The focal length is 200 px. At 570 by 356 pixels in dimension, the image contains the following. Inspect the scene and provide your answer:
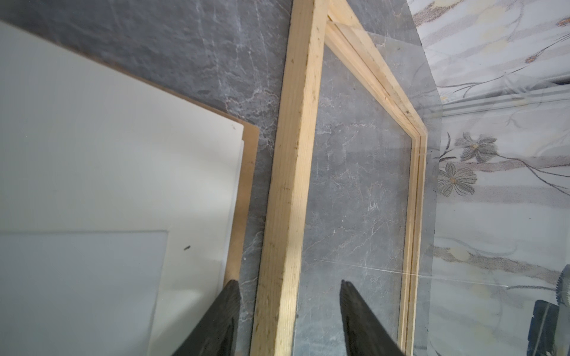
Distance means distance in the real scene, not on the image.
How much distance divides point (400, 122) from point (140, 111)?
0.316 meters

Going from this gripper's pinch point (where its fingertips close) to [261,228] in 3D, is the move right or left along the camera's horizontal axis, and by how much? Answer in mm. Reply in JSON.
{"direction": "left", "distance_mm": 18}

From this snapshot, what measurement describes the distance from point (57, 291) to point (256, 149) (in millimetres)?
90

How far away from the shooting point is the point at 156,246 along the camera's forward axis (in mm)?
80

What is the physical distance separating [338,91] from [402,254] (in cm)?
29.5

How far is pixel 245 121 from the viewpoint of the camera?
11.0cm

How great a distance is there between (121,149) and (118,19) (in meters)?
0.044

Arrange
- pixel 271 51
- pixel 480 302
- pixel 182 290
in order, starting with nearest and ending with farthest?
1. pixel 182 290
2. pixel 271 51
3. pixel 480 302

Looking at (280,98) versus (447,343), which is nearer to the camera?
(280,98)

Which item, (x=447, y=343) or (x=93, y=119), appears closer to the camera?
(x=93, y=119)

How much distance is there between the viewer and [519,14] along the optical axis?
355 millimetres

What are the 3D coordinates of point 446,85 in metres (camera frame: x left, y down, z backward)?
(-0.432, -0.237, -0.556)

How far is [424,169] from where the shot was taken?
39.2 cm

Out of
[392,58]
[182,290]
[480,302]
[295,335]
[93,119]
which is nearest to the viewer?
[93,119]

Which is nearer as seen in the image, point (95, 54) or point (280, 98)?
point (95, 54)

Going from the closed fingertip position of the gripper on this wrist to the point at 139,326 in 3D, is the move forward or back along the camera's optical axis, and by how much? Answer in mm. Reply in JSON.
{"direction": "back", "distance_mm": 18}

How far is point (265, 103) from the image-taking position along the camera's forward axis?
0.120 metres

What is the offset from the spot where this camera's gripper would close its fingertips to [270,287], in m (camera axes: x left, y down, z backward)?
(0.011, 0.007, -0.017)

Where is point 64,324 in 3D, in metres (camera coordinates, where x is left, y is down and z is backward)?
(0.072, 0.044, -0.063)

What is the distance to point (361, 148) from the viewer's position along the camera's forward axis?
213 mm

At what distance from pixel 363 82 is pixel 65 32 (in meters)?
0.212

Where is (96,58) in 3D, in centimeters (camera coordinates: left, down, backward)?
(6.6, -3.7, -6.7)

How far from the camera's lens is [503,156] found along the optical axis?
0.556 metres

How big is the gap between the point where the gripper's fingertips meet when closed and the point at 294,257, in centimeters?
2.0

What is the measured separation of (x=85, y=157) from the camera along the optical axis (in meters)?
0.065

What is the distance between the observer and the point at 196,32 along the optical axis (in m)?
0.090

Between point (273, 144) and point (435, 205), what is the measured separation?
0.604 metres
